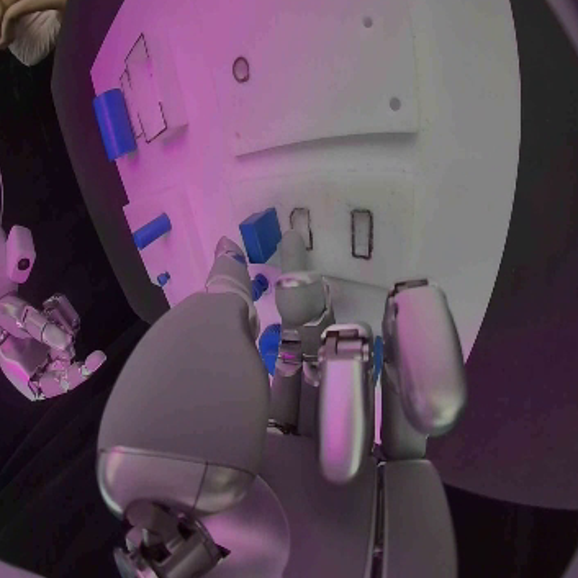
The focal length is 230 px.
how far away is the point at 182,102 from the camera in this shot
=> 13.8 centimetres
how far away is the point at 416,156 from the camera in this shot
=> 9.4 centimetres
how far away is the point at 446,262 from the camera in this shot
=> 11.0 centimetres
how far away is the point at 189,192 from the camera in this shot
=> 18.3 centimetres
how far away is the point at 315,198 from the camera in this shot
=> 12.7 centimetres
